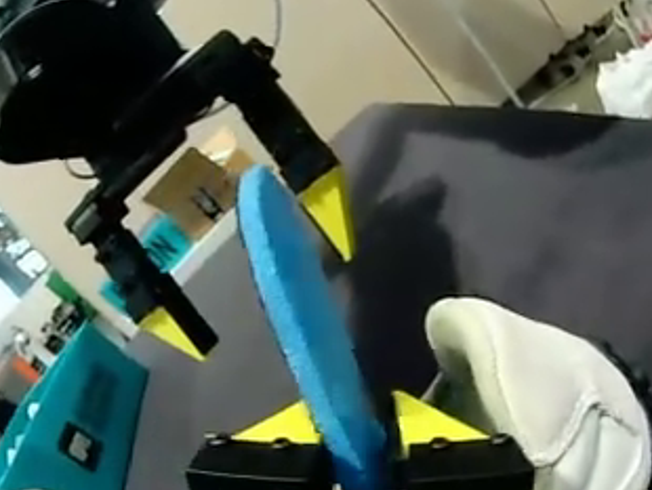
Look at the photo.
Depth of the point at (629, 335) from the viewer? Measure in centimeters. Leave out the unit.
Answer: 17.9
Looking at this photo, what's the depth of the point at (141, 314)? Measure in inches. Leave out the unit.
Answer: 8.1
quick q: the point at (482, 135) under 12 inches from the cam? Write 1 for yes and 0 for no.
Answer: 0
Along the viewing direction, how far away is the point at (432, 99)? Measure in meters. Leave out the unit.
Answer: 2.085
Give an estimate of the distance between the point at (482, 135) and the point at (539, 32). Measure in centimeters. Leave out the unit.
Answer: 212.4
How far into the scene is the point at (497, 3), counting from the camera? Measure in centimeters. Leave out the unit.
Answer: 192.9
